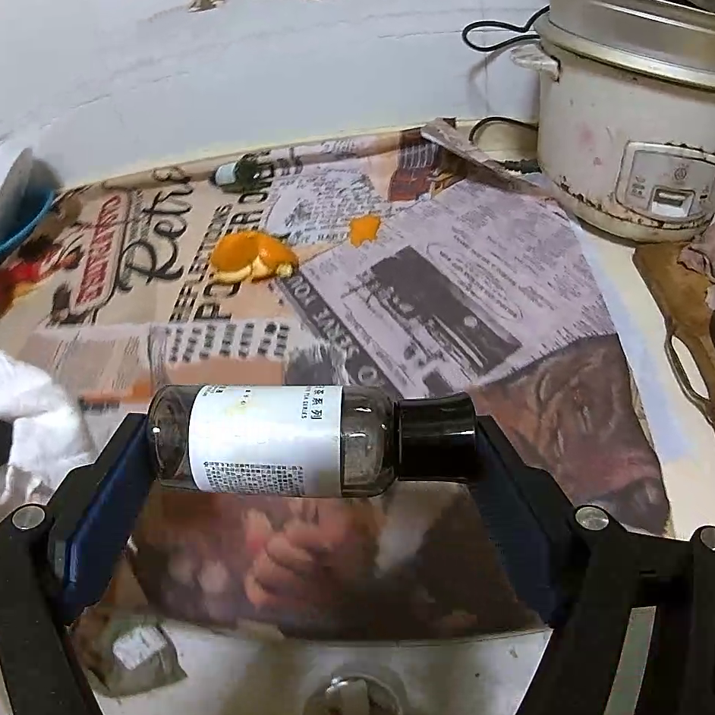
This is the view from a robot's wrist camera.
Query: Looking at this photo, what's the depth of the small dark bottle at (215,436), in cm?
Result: 10.0 cm, roughly.
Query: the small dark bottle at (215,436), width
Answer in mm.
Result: Around 25 mm, I'd say.
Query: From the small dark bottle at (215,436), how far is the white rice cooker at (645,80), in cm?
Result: Around 42.2 cm, point to point.
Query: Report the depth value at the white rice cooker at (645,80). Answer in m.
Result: Close to 0.285 m.
